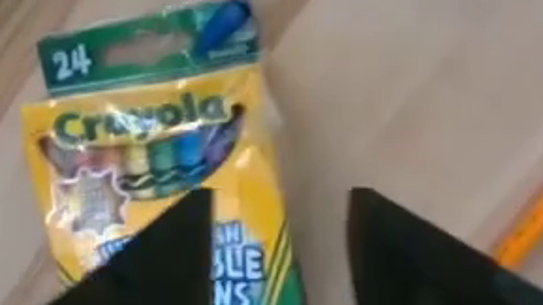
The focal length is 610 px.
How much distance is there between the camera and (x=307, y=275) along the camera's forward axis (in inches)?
8.07

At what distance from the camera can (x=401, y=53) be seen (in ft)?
0.612

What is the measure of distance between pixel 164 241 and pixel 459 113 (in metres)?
0.132

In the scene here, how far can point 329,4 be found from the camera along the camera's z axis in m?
0.184

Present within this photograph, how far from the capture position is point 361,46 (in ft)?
0.612

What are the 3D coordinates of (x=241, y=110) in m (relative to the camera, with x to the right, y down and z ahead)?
(-0.009, -0.013, 0.186)

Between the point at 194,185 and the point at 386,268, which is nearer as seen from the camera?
the point at 386,268

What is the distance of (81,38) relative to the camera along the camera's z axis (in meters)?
0.190

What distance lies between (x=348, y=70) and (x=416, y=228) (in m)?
0.106

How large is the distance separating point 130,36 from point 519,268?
144 mm

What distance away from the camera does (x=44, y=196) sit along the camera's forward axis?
0.644 ft

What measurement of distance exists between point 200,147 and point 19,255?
0.256 feet

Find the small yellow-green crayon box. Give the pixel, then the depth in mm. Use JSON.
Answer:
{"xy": [141, 130], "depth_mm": 188}

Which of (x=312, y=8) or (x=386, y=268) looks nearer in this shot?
(x=386, y=268)

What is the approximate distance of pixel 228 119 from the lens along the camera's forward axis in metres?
0.186

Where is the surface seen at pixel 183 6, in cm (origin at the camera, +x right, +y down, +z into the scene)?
(-2.8, -4.5, 18.6)

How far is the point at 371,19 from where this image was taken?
18.5cm
